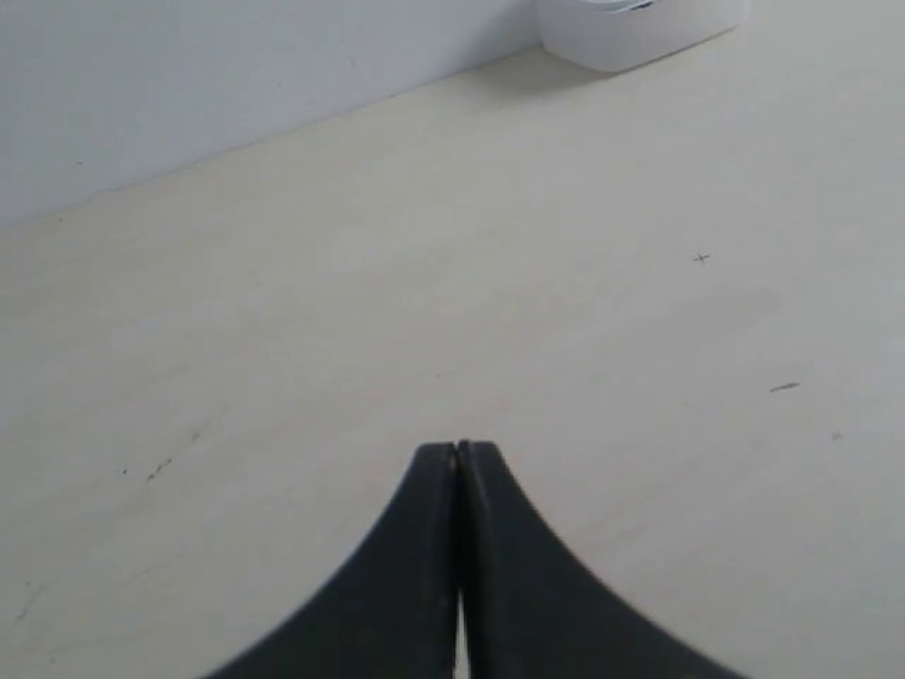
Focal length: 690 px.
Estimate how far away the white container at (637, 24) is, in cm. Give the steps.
Physical size ≈ 16.2 cm
Edges: (540, 36), (713, 36)
Size in the image = 713 - 540 = 173 px
Depth = focal length * physical size / size in the image = 690 * 16.2 / 173 = 64.6 cm
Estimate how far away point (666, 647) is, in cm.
6.2
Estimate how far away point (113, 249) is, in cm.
54.1
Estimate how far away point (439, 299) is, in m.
0.420
